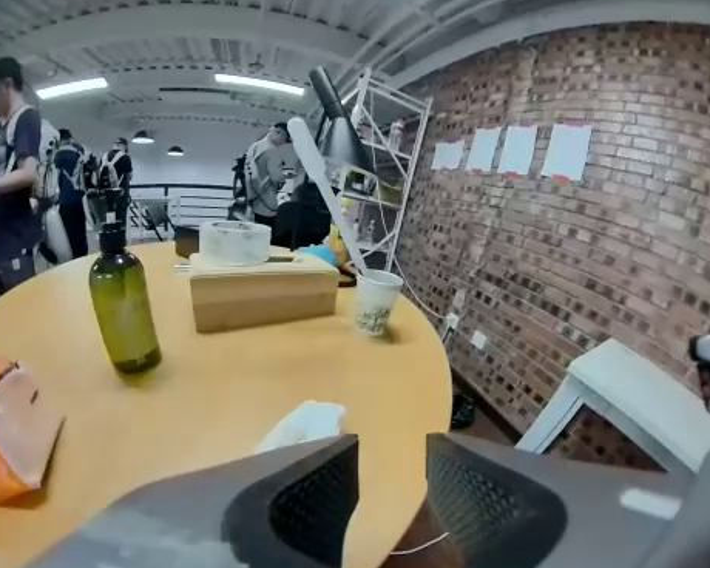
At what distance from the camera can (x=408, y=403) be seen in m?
0.235

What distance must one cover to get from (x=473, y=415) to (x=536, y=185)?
126.9 centimetres

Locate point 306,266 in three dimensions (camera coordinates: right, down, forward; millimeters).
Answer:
(-77, -29, 375)

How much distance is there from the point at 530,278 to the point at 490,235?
1.196 feet

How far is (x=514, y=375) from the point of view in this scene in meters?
0.980

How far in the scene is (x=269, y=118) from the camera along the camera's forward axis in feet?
14.266

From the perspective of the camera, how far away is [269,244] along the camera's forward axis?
0.378 m

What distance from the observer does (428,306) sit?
5.503ft

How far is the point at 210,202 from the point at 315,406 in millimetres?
5057

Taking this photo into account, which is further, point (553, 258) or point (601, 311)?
point (553, 258)

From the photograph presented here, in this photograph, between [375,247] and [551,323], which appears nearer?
[551,323]

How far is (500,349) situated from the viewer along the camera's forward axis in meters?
1.085

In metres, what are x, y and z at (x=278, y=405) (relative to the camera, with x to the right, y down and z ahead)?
(-0.078, 0.117, 0.208)

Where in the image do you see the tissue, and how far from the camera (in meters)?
(298,425), 0.167 meters

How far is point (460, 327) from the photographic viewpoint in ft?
4.495

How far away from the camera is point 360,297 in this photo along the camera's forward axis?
35.7cm

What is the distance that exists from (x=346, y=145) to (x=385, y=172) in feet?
6.046

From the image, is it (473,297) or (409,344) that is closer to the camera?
(409,344)
